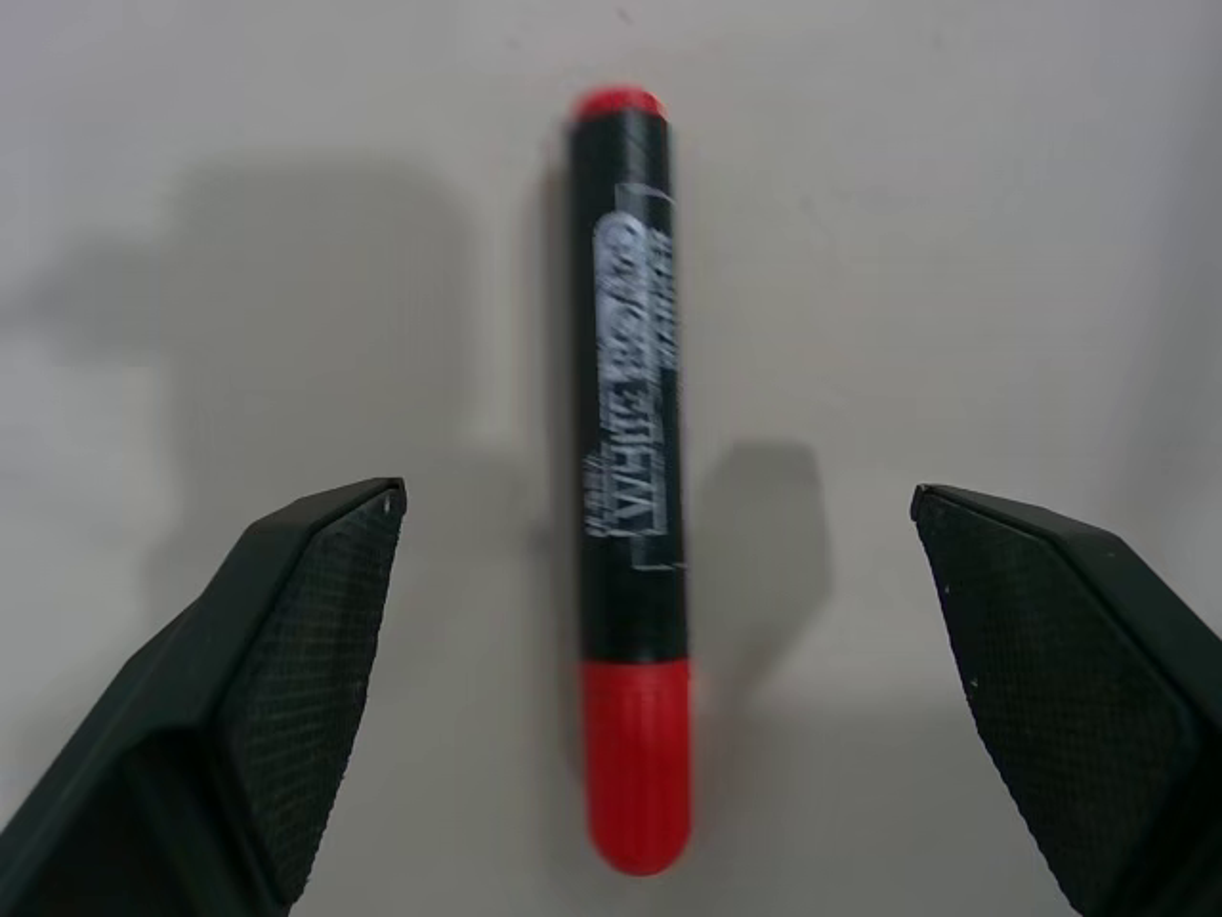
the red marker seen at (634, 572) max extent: 120mm
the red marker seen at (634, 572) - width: 15mm
